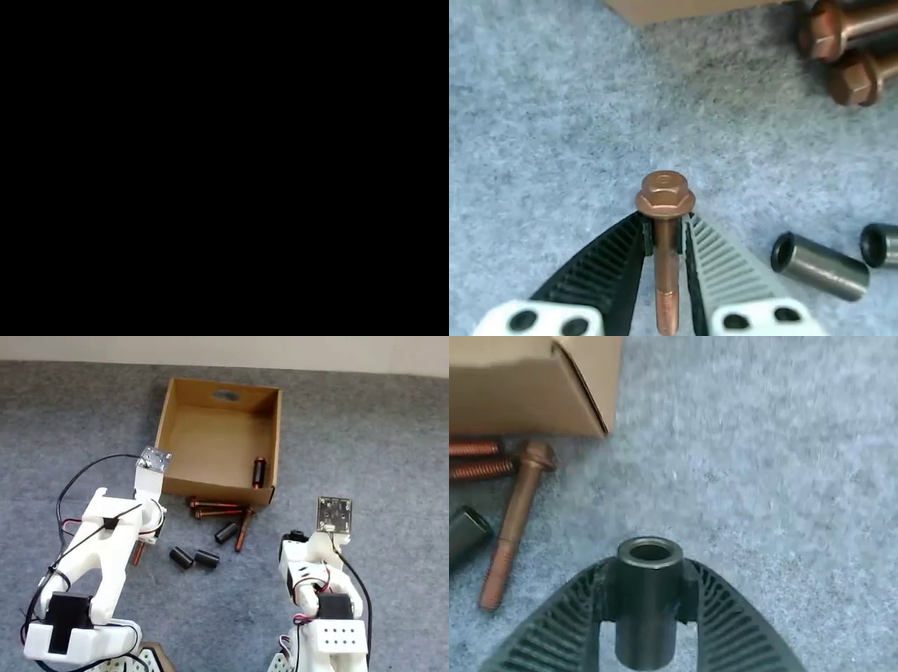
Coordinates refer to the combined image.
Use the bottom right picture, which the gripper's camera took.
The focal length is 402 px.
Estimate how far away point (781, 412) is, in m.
0.191
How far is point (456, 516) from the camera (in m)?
0.169
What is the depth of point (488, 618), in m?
0.168
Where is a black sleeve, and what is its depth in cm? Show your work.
Location: (645, 596)
Edge pixels: (650, 537), (650, 670)
Size in the image = 670 - 537 = 133 px
True size ≈ 3.8 cm
Depth = focal length × true size / size in the image = 402 × 3.8 / 133 = 11.5 cm
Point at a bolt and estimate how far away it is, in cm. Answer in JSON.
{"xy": [511, 519], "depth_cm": 17.3}
